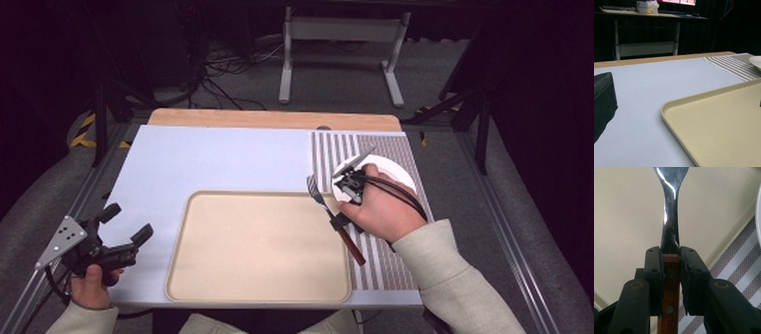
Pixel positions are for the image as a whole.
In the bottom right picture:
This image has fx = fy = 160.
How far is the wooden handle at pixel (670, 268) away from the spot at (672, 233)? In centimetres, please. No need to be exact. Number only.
2
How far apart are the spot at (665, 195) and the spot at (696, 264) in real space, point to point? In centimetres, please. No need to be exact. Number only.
4
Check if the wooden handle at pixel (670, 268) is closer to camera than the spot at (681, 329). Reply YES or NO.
YES
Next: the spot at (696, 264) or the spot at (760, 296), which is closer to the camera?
spot at (696, 264)
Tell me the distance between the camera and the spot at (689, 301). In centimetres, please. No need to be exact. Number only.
8
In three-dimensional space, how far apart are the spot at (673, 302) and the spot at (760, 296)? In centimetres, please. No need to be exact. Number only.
15
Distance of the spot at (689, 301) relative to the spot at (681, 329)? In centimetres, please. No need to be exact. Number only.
16
